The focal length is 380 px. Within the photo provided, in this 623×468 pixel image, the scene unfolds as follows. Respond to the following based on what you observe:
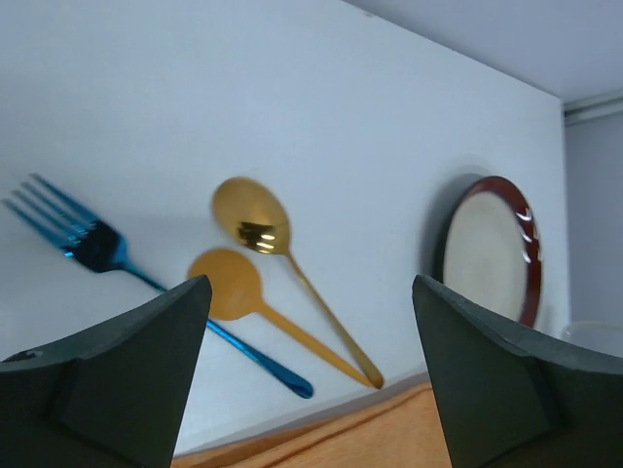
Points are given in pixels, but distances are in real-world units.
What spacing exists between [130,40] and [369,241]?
21.0 centimetres

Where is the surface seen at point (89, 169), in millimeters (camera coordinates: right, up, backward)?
(-113, 36, -190)

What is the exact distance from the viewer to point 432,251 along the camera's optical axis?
36.1cm

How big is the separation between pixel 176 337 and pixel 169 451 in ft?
0.10

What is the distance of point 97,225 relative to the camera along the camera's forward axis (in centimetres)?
19.3

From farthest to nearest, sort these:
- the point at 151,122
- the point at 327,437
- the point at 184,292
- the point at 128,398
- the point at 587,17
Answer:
the point at 587,17, the point at 327,437, the point at 151,122, the point at 184,292, the point at 128,398

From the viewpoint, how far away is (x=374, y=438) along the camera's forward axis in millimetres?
282

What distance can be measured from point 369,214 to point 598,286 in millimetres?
451

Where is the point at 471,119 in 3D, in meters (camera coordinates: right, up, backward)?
(0.167, 0.128, -0.405)

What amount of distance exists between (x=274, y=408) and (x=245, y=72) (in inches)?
8.66

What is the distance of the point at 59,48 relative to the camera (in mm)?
182

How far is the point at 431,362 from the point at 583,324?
0.50 meters

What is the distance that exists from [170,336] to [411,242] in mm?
268

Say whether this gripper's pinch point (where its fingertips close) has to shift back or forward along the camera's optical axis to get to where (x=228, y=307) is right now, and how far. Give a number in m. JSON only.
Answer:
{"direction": "forward", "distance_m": 0.081}

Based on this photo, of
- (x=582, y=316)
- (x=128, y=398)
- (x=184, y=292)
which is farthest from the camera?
(x=582, y=316)

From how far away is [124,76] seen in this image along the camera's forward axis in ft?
0.66

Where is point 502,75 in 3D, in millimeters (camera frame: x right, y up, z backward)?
(222, 193, -445)

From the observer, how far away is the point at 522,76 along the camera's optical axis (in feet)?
1.50

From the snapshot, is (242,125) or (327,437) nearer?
(242,125)

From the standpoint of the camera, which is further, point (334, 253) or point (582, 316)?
point (582, 316)

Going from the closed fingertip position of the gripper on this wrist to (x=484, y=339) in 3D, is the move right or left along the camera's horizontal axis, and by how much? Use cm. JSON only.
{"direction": "right", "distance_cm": 4.0}

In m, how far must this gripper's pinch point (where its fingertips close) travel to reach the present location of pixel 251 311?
0.10

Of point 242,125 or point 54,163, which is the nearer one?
point 54,163

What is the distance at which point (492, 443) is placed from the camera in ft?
0.27

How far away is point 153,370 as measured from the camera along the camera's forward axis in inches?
3.86

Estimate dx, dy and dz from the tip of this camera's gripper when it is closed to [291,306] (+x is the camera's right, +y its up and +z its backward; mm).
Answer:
(-14, -29, -116)

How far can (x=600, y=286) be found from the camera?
553 mm
